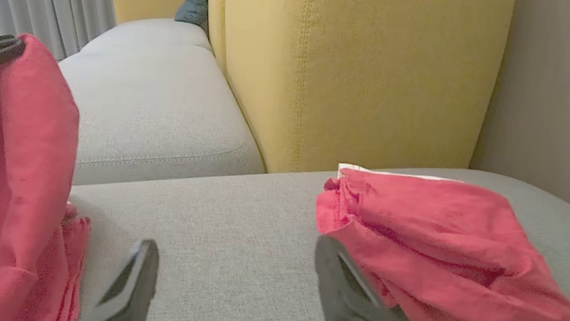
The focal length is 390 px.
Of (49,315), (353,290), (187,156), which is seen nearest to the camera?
(353,290)

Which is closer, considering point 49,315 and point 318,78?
point 49,315

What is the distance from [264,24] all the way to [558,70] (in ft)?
1.381

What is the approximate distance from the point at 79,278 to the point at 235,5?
101.1 centimetres

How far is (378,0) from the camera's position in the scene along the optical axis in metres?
0.519

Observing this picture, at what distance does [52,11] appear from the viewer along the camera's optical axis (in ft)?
10.714

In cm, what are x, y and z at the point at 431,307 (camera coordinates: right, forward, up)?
(8.1, 21.8, -8.1)

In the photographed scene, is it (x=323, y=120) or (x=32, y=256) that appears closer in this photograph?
(x=32, y=256)

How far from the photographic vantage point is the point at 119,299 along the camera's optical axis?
0.079 m

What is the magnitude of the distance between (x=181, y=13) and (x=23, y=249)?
2354 millimetres

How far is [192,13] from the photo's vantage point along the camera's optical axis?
2.281 meters

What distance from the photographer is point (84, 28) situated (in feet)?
11.100

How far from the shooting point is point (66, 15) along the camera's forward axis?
3.313 metres

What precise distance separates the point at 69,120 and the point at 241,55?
0.761m

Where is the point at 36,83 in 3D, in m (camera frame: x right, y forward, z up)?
(-0.169, 0.255, 0.054)

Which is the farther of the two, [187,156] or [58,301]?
[187,156]

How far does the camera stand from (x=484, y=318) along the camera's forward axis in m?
0.209

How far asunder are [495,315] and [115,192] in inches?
13.49

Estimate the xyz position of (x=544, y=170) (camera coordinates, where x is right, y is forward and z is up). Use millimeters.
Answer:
(334, 551, -15)

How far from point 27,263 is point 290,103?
1.404 feet

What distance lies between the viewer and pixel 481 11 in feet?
1.807

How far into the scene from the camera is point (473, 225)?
0.299 meters

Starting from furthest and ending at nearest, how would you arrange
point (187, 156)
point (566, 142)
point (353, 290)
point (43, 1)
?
point (43, 1) > point (187, 156) > point (566, 142) > point (353, 290)
